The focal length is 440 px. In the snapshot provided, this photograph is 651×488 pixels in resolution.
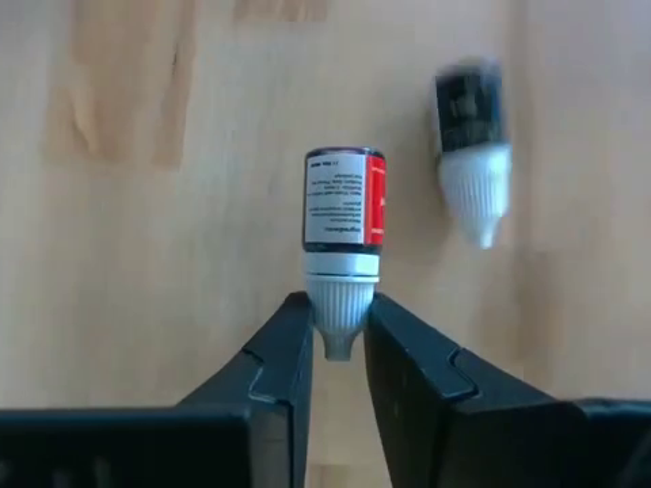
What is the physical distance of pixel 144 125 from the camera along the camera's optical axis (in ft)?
0.421

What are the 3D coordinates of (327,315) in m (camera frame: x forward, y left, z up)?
(0.095, 0.000, -0.015)

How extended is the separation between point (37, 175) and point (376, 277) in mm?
104

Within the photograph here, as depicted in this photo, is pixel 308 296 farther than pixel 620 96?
No

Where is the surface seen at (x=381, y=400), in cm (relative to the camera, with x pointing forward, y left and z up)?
(9.0, -1.1, -3.2)

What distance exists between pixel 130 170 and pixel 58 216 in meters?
0.025

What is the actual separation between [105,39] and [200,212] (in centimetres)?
6.1

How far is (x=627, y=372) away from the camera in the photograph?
0.128 m

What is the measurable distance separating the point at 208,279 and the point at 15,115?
76 millimetres

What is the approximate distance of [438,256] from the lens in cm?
12.9

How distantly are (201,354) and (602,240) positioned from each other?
120mm

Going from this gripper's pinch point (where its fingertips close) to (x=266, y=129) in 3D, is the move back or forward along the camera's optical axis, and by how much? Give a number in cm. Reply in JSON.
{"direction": "forward", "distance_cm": 2.0}

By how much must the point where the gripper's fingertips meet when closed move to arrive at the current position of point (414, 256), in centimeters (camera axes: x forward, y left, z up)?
(1.9, -2.0, 1.5)

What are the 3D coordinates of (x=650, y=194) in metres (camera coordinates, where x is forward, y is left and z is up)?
(0.134, -0.096, 0.015)

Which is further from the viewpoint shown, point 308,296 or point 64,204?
point 64,204

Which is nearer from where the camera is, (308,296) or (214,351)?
(308,296)

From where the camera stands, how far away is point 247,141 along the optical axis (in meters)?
0.129

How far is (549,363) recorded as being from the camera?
127mm

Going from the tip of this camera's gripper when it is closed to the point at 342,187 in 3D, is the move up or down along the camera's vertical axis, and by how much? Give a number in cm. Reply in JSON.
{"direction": "up", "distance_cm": 3.0}

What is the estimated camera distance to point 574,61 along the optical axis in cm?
13.7

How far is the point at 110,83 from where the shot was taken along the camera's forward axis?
0.424 feet

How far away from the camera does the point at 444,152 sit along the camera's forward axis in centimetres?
11.9

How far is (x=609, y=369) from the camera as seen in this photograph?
12.8 centimetres

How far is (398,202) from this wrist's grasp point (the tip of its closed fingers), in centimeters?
4.0

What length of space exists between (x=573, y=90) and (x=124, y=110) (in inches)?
5.32
